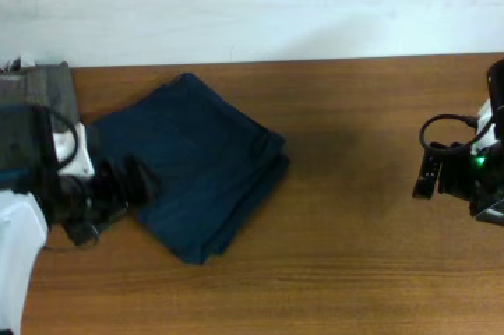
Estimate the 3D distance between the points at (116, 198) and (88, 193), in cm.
3.4
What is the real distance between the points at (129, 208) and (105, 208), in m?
0.030
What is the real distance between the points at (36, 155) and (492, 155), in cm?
48.5
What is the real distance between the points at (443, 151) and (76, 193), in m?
0.434
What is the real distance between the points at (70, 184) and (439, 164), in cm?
43.1
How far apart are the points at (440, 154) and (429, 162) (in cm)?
2.0
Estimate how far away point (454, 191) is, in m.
0.737
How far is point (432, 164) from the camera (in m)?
0.762
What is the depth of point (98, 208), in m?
0.760
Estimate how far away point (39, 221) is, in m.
0.600
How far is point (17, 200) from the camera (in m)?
0.581
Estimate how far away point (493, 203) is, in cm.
74.7
